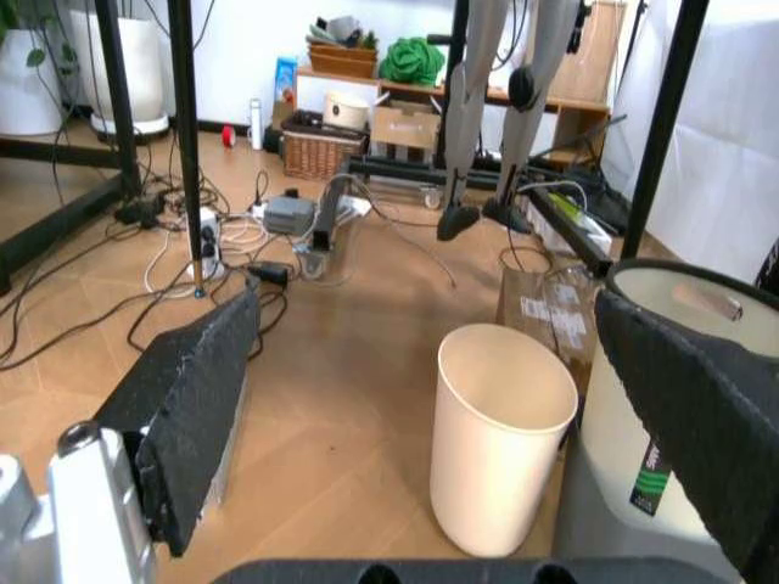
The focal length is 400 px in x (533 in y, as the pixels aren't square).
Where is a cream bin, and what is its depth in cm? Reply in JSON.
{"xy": [498, 431], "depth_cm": 55.5}
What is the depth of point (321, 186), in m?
2.07
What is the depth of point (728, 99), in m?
1.48
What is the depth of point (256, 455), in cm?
80.2
